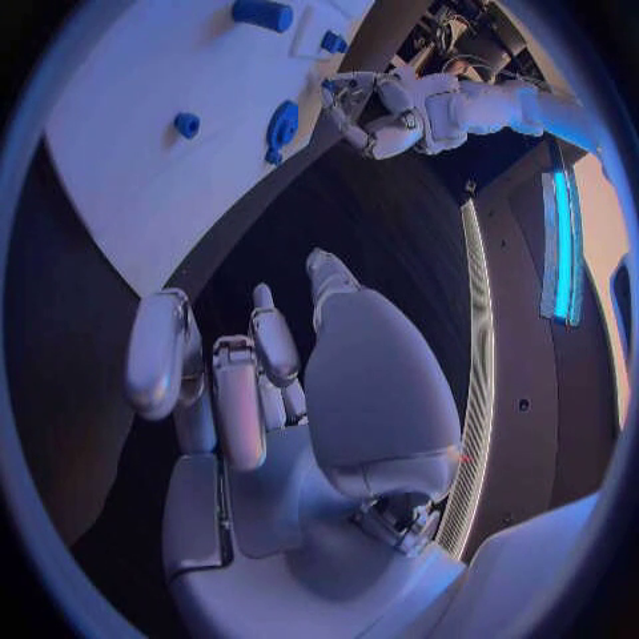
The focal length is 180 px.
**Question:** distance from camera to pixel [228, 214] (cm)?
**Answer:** 24

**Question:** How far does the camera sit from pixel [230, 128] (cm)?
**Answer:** 12

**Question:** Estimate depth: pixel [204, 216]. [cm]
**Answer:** 18

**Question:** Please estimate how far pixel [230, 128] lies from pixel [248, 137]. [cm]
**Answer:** 4

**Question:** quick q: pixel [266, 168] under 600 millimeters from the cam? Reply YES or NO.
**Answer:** YES

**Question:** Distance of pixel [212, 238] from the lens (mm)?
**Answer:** 233

